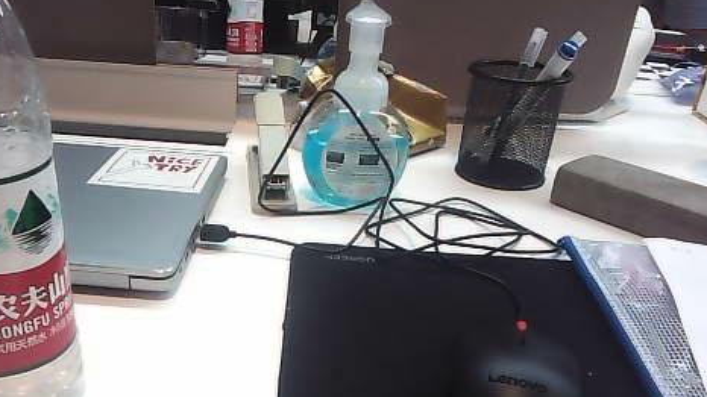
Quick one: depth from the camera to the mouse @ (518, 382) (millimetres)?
Roughly 330 mm
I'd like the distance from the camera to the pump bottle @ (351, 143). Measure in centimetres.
Roughly 55.6 cm
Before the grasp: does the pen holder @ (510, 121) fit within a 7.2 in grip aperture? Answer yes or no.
Yes
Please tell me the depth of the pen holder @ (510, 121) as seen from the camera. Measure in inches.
Roughly 24.3 in
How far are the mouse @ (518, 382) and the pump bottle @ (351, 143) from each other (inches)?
Roughly 11.2 in
